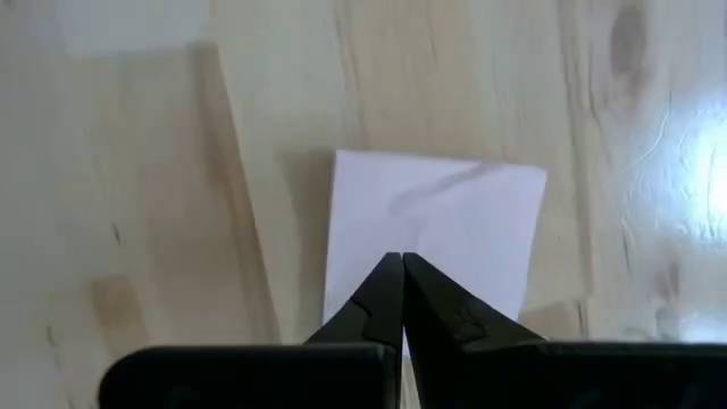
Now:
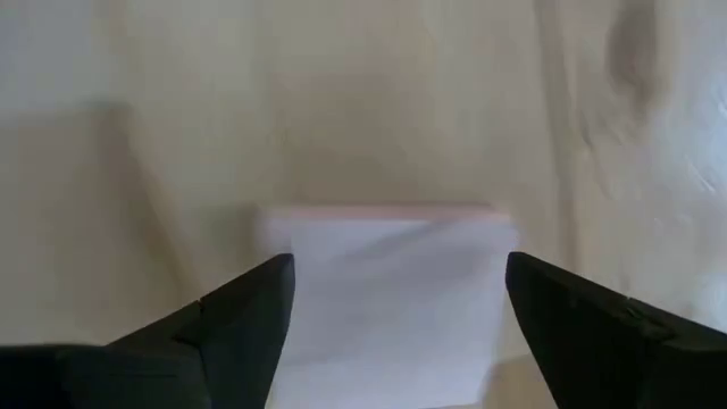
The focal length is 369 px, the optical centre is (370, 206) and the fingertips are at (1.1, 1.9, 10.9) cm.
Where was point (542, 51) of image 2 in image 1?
[560, 37]
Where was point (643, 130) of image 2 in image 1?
[635, 108]
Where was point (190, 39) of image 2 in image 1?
out of view
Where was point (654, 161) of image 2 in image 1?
[644, 137]
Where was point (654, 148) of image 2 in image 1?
[644, 125]
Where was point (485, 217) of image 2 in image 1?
[517, 170]
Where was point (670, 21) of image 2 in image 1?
[656, 22]
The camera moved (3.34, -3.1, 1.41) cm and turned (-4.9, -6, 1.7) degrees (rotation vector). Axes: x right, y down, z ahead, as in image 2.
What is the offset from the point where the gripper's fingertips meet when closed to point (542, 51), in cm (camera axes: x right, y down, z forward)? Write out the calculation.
Same point in image 1: (560, 37)
Lens distortion: small
With the camera's turn undone = (560, 37) rotated by (4.9, 6, -1.7) degrees = (616, -22)
Parallax in x = 616 - 542 = 74 px
Pixels from centre = 616 - 370 = 246 px
Depth = (focal length * move right - pixels from centre * move ahead) / parallax = (369 * 3.34 - 246 * 1.41) / 74 = (1232.46 - 346.86) / 74 = 885.6 / 74 = 12.0 cm
Right of the camera = (x - centre x) * depth / focal length = (542 - 370) * 12.0 / 369 = 5.6 cm
Down from the camera = (y - centre y) * depth / focal length = (51 - 206) * 12.0 / 369 = -5.0 cm
Offset = (right, down, depth) - fingertips = (5.6, -5.0, 12.0) - (1.1, 1.9, 10.9) = (4.5, -6.9, 1.1) cm
Would the fingertips close on that exact spot? no
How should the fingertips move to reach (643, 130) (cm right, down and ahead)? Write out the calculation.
Same point in image 1: (635, 108)
Lens distortion: small
With the camera's turn undone = (635, 108) rotated by (4.9, 6, -1.7) degrees = (704, 53)
Parallax in y = 53 - 130 = -77 px
Pixels from centre = 53 - 206 = -153 px
Depth = (focal length * move down - pixels from centre * move ahead) / parallax = (369 * (-3.1) - (-153) * 1.41) / (-77) = (-1143.9 - (-215.73)) / (-77) = -928.17 / (-77) = 12.1 cm
Right of the camera = (x - centre x) * depth / focal length = (643 - 370) * 12.1 / 369 = 9.0 cm
Down from the camera = (y - centre y) * depth / focal length = (130 - 206) * 12.1 / 369 = -2.5 cm
Offset = (right, down, depth) - fingertips = (9.0, -2.5, 12.1) - (1.1, 1.9, 10.9) = (7.9, -4.4, 1.2) cm
Would the fingertips close on that exact spot? no
